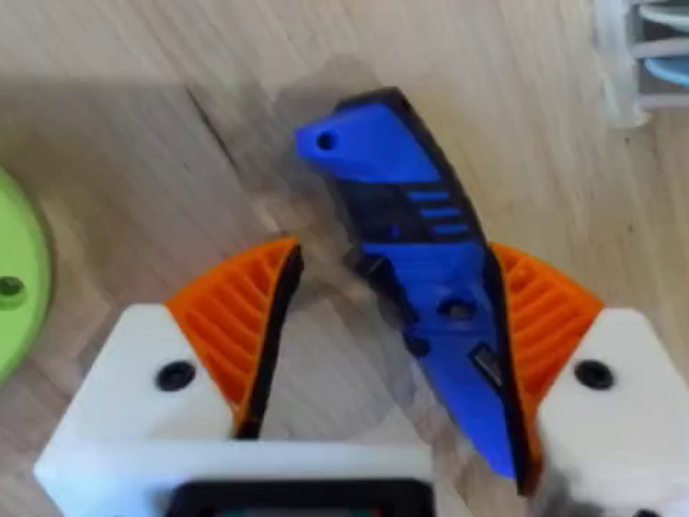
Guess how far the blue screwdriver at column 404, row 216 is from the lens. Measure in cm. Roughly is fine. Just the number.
19
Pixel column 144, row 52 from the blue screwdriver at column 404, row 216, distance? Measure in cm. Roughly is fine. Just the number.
10
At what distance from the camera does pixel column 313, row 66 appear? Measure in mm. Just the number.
198
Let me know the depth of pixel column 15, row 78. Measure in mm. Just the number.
159
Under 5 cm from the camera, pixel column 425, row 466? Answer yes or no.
No.
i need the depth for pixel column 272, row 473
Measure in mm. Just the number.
112
